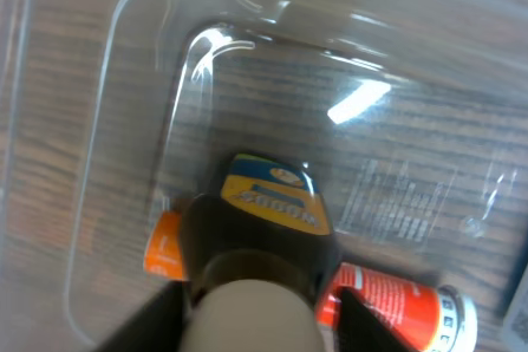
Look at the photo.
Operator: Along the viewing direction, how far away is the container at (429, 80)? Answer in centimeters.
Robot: 16.4 centimetres
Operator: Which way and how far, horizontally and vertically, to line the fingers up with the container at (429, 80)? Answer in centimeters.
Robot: 7.4 centimetres to the right, then 3.3 centimetres up
